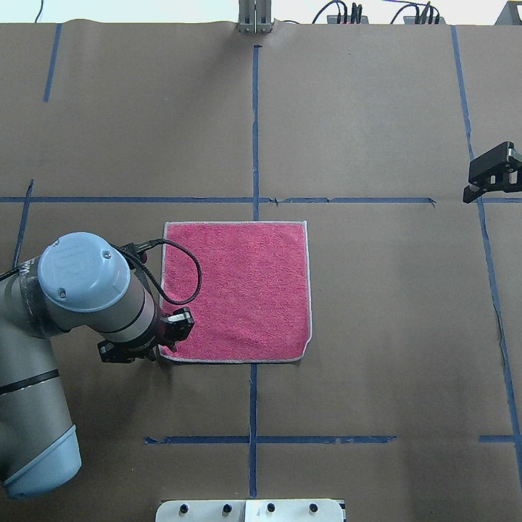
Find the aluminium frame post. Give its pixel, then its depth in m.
(254, 17), 0.992 m
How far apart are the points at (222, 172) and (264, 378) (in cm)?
37.4
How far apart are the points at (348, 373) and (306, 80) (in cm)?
56.4
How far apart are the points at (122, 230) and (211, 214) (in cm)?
15.6
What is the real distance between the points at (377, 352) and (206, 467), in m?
0.312
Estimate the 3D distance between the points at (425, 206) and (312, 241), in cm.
21.4
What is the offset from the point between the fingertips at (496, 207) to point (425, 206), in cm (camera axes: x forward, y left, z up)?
23.9, 1.6, 2.6
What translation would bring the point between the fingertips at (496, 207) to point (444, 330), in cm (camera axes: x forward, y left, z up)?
16.3, 1.1, -18.2
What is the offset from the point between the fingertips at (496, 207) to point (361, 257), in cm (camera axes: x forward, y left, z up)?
20.2, 13.7, -6.2
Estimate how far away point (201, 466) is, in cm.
74.0
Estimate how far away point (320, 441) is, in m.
0.759
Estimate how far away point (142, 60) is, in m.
1.005
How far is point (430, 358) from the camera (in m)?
0.800
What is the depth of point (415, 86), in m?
0.983
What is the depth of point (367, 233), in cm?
87.7
